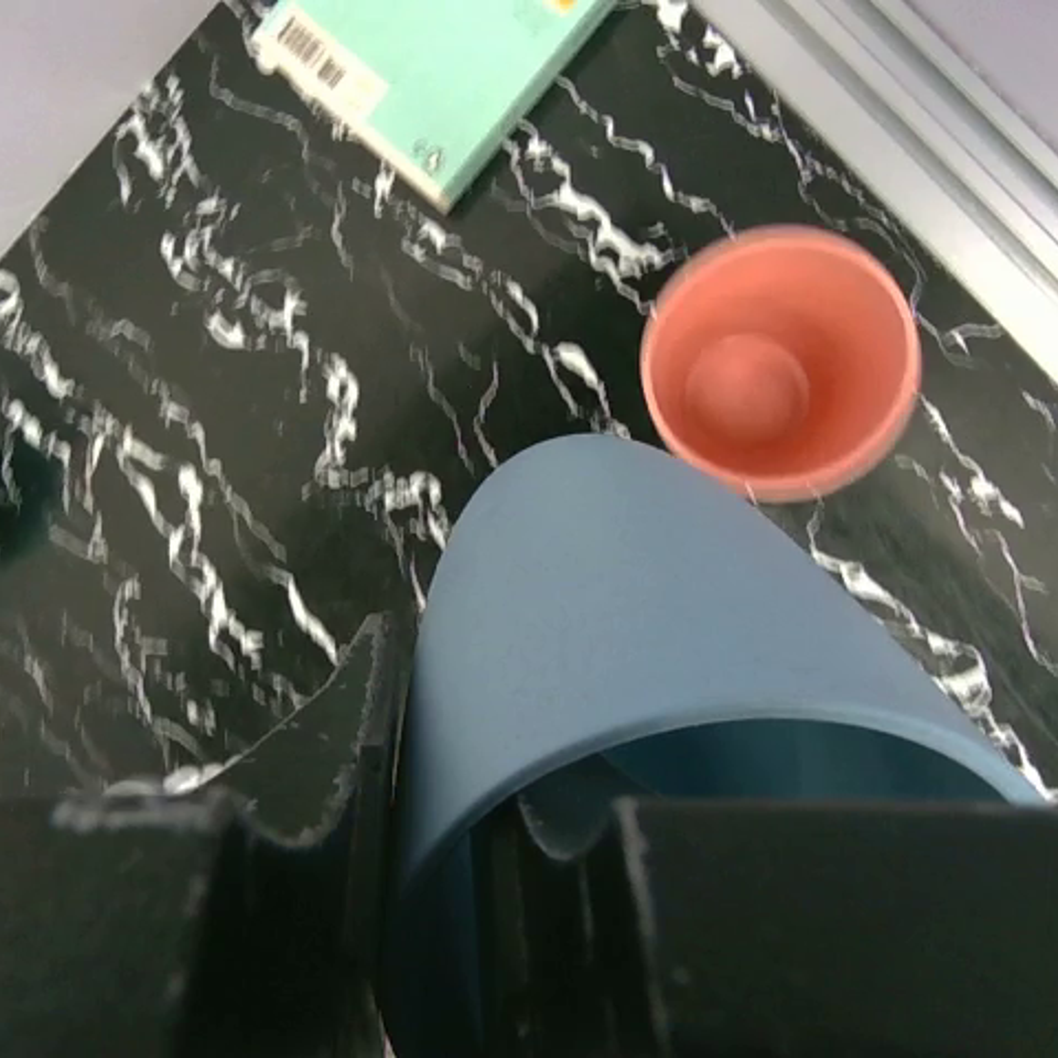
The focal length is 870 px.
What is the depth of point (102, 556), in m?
0.507
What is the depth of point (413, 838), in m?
0.092
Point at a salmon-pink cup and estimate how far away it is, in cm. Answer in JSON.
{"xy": [781, 351], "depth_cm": 40.0}
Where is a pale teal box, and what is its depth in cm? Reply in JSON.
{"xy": [428, 78], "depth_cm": 41.5}
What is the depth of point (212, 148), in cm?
47.2
